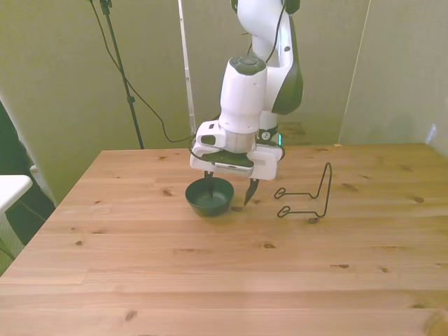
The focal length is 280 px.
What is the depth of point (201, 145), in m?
0.590
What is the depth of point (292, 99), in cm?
57.2
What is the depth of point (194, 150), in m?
0.602
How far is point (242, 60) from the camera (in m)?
0.494
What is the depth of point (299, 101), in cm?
58.6
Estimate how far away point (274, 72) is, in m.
0.573
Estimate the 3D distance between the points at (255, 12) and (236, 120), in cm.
30.0
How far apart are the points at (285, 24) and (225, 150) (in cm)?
32.6
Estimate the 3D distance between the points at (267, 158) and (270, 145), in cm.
2.9
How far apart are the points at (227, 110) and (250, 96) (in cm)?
5.4
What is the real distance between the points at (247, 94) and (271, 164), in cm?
17.6
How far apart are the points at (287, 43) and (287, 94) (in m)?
0.139
